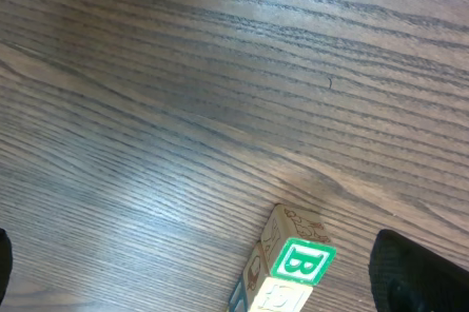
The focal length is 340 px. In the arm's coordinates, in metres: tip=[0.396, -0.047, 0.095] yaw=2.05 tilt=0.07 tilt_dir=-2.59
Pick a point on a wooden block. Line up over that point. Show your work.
Wooden block: at (297, 254)
Going straight down, the gripper lands at: (185, 119)
Offset right in the picture ~ 0.063 m
Offset up in the picture ~ -0.068 m
Picture right, in the arm's axes = (cos(yaw), sin(yaw)) = (cos(2.05), sin(2.05)) = (-0.461, 0.887)
Picture up, in the arm's axes = (-sin(yaw), cos(yaw)) = (-0.887, -0.461)
Move = offset right * picture right + offset up * picture up = 0.063 * (-0.461, 0.887) + (-0.068) * (-0.887, -0.461) = (0.031, 0.087) m
New position = tip + move = (0.396, -0.047) + (0.031, 0.087) = (0.427, 0.040) m
Distance to move = sqrt(0.031**2 + 0.087**2) = 0.092 m
Already lined up (within 0.02 m)? 0.092 >= 0.02, so no
